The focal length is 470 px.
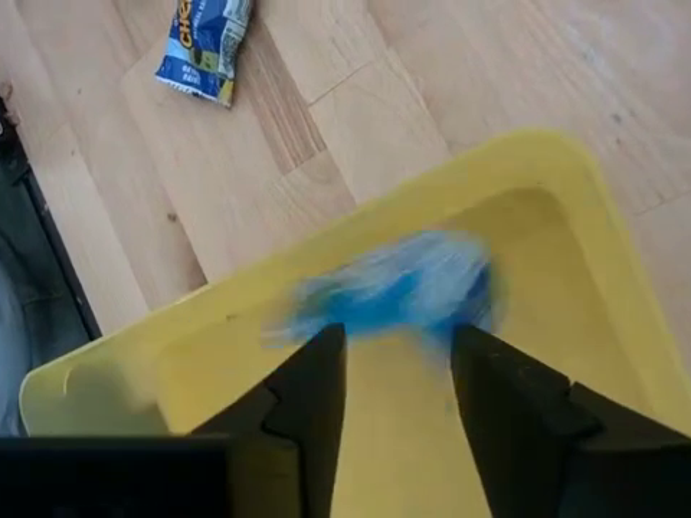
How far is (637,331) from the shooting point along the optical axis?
0.168 m

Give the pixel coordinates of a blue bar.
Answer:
(395, 288)

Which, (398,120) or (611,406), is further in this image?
(398,120)

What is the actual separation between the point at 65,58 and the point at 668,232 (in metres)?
0.321

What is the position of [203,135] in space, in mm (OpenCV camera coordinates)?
(-72, -63, 240)

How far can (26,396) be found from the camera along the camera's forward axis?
21.7 centimetres

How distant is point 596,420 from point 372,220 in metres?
0.152

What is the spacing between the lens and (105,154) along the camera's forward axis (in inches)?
10.68

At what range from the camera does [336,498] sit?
22.8cm

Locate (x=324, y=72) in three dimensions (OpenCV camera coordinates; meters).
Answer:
(-0.009, -0.083, 0.209)

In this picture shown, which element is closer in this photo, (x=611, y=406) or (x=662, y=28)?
(x=611, y=406)

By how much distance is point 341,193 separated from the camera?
21.2cm

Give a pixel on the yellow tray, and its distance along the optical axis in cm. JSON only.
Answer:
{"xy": [612, 311], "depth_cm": 17.0}

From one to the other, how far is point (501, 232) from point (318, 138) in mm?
91

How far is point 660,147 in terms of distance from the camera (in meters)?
0.159

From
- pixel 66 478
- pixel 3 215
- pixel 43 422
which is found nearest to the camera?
pixel 66 478

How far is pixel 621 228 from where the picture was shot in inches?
6.48

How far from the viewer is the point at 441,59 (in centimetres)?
18.7

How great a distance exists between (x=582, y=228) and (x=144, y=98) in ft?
0.743
